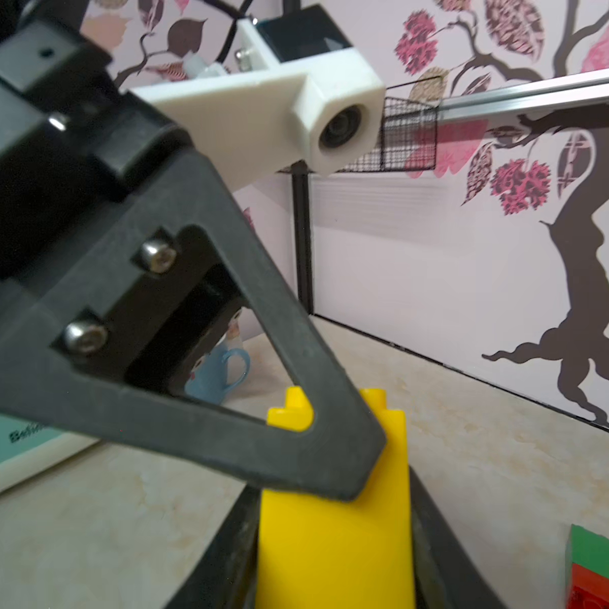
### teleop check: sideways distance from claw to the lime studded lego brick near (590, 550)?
right by 221 mm

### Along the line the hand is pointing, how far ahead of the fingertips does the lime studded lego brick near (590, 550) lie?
109 mm

